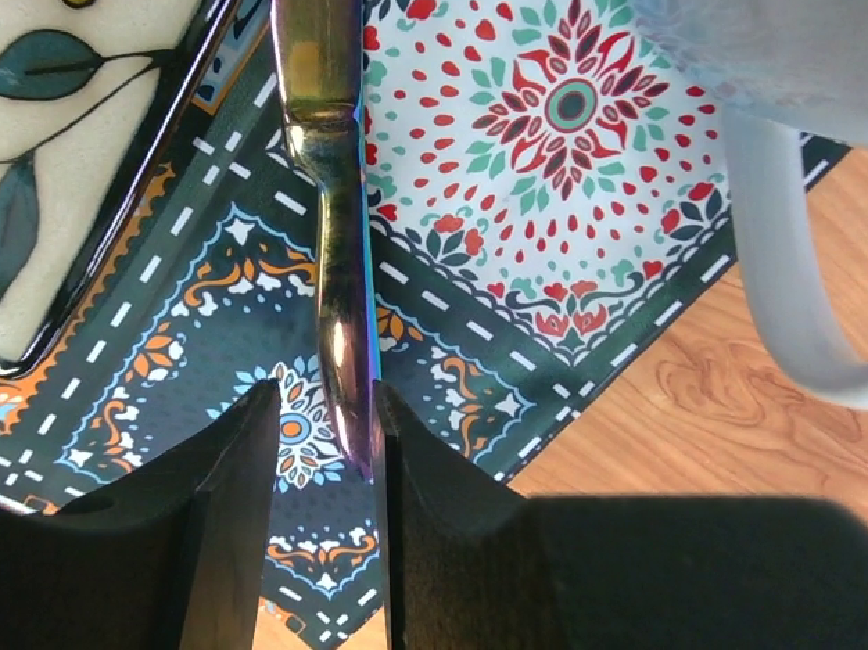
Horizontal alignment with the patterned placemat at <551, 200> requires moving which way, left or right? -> Right.
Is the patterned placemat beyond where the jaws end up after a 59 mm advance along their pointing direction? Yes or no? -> No.
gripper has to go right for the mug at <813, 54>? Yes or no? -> Yes.
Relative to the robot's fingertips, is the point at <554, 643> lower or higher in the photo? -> Lower.
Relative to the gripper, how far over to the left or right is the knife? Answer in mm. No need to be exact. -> Left by 3 mm.
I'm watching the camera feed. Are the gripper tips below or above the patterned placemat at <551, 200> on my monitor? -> Below.
